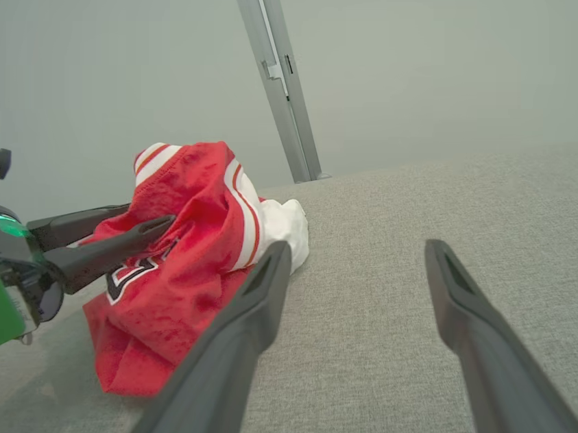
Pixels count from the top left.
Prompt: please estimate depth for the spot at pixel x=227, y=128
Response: 77.2 cm

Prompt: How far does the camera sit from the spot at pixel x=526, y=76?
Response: 60.3 cm

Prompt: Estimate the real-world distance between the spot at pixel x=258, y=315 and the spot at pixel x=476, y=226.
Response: 26.5 cm

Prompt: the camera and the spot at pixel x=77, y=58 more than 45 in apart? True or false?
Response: False

